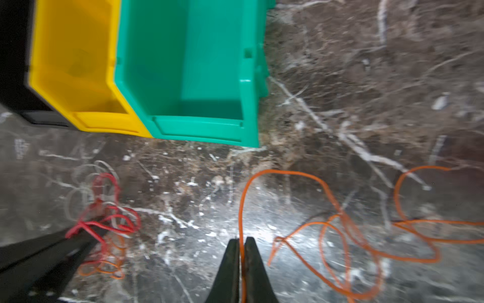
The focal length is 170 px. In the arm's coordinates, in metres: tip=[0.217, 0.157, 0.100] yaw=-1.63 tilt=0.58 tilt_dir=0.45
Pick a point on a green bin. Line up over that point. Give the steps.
Green bin: pixel (196, 65)
Spot straight below the gripper: (268, 204)
Error right in the picture ≈ -0.086 m
Error up in the picture ≈ 0.150 m
Picture right, in the arm's axes = (cos(yaw), sin(yaw)) = (cos(-1.63), sin(-1.63)) = (-0.059, -0.998)
Picture up, in the arm's axes = (-sin(yaw), cos(yaw)) = (0.998, -0.059)
Move = error right * picture right + error up * picture up = -0.086 * (-0.059, -0.998) + 0.150 * (0.998, -0.059) = (0.155, 0.077) m
Target = tip + move = (0.217, 0.157) + (0.155, 0.077) = (0.372, 0.234) m
Distance to move = sqrt(0.155^2 + 0.077^2) = 0.173 m
Lined up before the move (within 0.02 m)? 0.173 >= 0.02, so no
